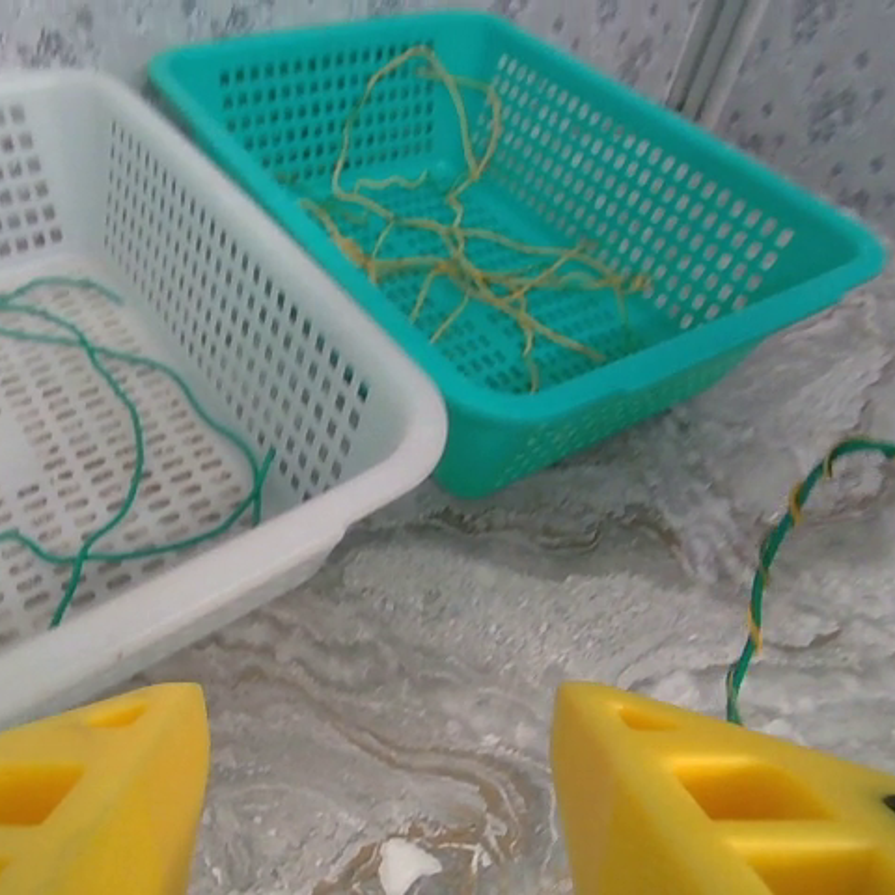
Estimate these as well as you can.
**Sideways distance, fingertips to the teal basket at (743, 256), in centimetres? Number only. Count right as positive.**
20.3

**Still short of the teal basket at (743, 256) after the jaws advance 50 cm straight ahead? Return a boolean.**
False

